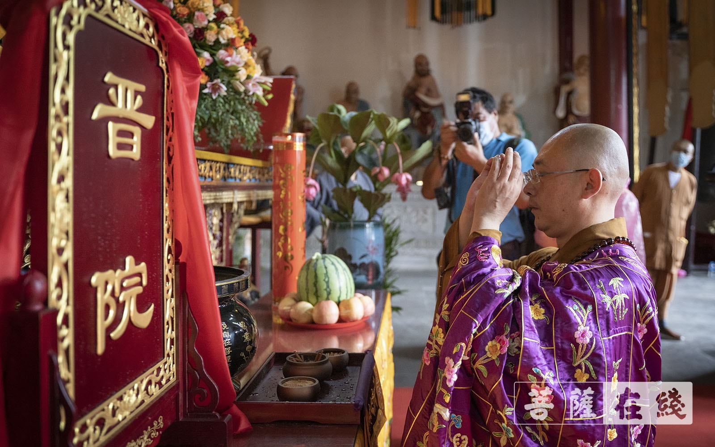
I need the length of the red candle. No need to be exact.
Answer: ~58 cm
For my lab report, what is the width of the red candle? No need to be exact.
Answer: ~11 cm
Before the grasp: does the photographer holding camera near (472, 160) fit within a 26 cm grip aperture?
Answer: No
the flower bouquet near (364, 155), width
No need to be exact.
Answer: ~46 cm
